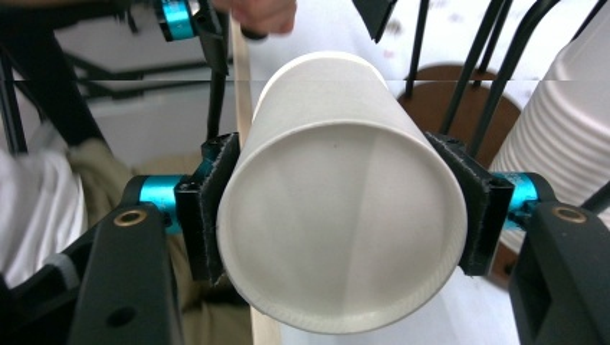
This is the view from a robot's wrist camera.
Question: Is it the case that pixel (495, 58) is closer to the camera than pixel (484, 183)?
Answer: No.

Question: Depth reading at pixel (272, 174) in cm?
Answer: 6.9

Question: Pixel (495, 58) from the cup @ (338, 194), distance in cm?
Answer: 34.1

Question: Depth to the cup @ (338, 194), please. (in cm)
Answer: 7.1

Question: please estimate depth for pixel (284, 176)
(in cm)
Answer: 6.9

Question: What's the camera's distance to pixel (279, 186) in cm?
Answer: 7.0

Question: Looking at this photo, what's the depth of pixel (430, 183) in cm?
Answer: 6.9

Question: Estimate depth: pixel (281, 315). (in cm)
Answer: 8.1

